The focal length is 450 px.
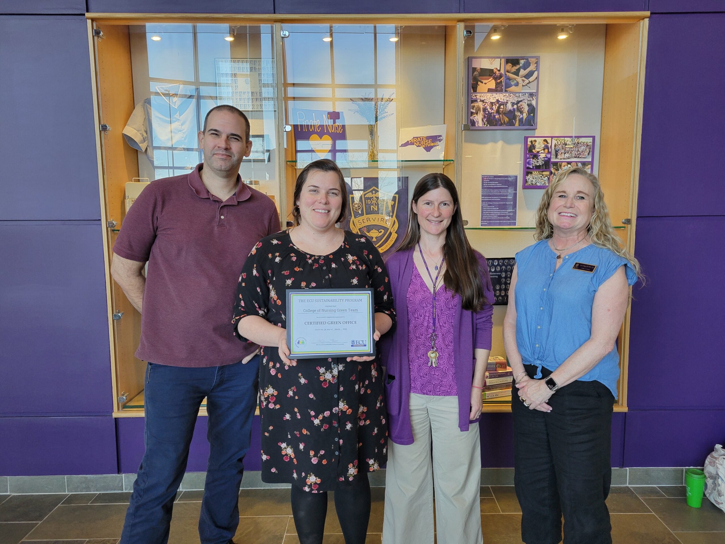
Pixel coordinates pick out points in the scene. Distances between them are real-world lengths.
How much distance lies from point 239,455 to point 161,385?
51cm

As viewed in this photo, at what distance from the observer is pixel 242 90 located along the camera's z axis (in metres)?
2.80

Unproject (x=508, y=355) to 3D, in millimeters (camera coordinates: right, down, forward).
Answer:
(649, 370, 1990)

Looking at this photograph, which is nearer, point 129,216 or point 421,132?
point 129,216

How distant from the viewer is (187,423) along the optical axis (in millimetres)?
2004

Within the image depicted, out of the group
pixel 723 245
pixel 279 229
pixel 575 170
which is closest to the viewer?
pixel 575 170

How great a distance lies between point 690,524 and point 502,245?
1873 mm

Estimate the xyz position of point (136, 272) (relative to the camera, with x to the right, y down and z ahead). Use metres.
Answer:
(-1.04, 0.00, 2.06)

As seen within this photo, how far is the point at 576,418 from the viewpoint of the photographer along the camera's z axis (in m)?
1.76

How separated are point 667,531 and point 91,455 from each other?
332 cm

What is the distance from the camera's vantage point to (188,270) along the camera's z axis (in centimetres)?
193

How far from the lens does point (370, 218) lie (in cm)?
282

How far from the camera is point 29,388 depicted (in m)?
2.69

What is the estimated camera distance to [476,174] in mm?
3002

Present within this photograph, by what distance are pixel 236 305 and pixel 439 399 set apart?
934mm

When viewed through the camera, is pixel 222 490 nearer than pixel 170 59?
Yes

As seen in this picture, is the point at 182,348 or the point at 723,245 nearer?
the point at 182,348

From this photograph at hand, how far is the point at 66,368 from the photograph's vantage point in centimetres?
269

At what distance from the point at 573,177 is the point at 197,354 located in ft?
5.72

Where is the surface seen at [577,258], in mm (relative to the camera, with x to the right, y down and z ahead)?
(863, -53, 1793)

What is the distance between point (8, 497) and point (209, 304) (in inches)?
82.6

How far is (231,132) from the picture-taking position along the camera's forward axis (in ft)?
6.49

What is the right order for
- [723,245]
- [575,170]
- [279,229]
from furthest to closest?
[723,245], [279,229], [575,170]
